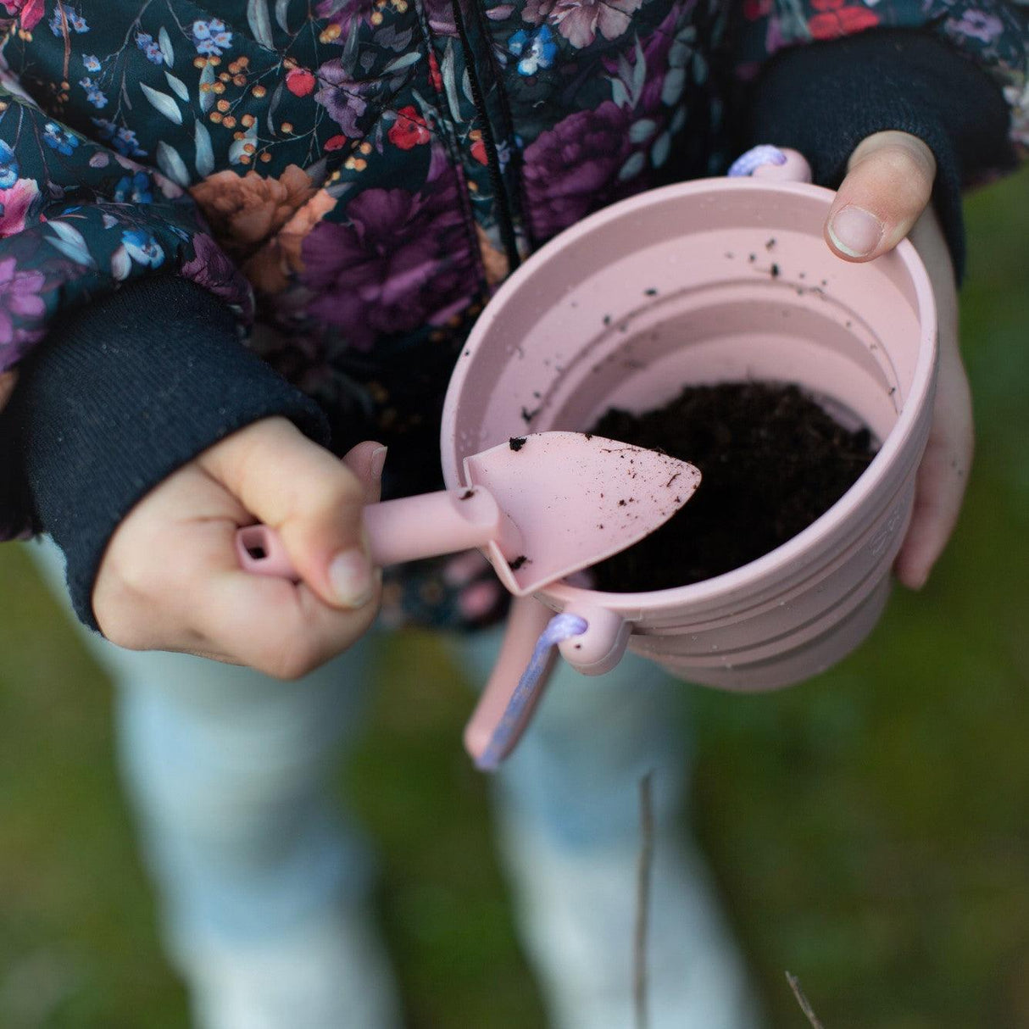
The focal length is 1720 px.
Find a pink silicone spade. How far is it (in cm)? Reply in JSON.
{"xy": [520, 509], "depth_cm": 42.0}
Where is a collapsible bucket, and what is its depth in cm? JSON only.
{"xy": [717, 330], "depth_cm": 49.4}
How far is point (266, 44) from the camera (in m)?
0.436
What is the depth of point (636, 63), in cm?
46.3
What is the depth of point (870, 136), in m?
0.464
